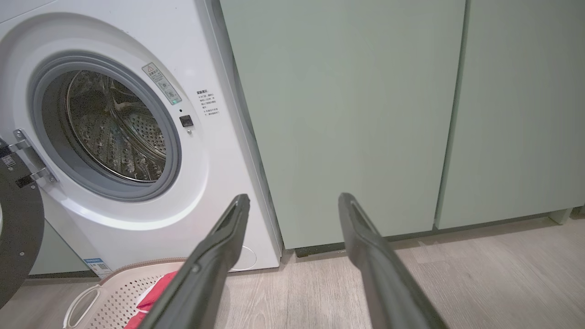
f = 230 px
1. If you measured from the camera, would the point at [239, 128] or the white washing machine at [151, 219] be closer?
the point at [239, 128]
2. Checking: how far is the white washing machine at [151, 219] from the point at [116, 301]?
10.2 in
3. Tell me the distance from the camera to the point at [117, 133].
24.3 in
4. How far is the cream basket at [105, 293] away from the point at [239, 128]?
23.1 in
